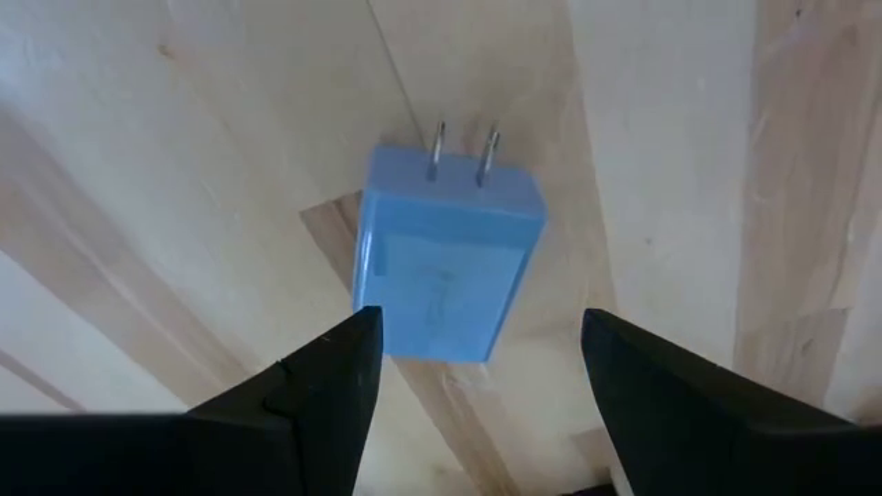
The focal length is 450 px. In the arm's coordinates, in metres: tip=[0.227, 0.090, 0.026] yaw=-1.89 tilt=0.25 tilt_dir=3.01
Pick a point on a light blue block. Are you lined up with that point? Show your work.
Light blue block: at (448, 232)
Where the gripper would land: (478, 293)
Offset right in the image: about -0.008 m
Offset up in the image: about 0.019 m
Image right, in the arm's axes = (cos(yaw), sin(yaw)) = (cos(-1.89), sin(-1.89)) = (-0.314, -0.949)
Image up, in the arm's axes = (-sin(yaw), cos(yaw)) = (0.949, -0.314)
Move = offset right * image right + offset up * image up = -0.008 * (-0.314, -0.949) + 0.019 * (0.949, -0.314) = (0.021, 0.002) m
Target = tip + move = (0.227, 0.090) + (0.021, 0.002) = (0.248, 0.092) m
Distance to move = sqrt(0.021^2 + 0.002^2) = 0.021 m
Lined up (within 0.02 m)? 0.021 >= 0.02, so no
